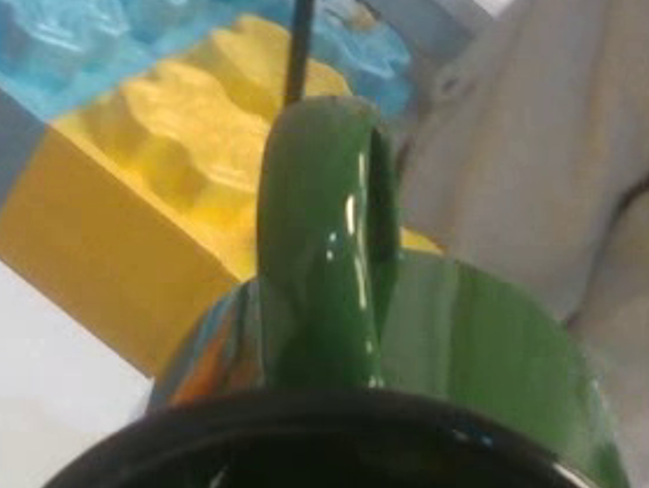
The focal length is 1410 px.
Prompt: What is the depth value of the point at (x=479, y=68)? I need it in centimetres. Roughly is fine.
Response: 109

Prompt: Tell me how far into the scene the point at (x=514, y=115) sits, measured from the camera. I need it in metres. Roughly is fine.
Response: 1.05

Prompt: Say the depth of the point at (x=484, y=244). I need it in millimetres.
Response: 1072

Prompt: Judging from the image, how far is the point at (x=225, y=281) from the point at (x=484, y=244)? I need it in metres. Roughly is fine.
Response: 0.23

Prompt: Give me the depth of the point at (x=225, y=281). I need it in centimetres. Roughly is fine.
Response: 94

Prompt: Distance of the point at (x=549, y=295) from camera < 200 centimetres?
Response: Yes

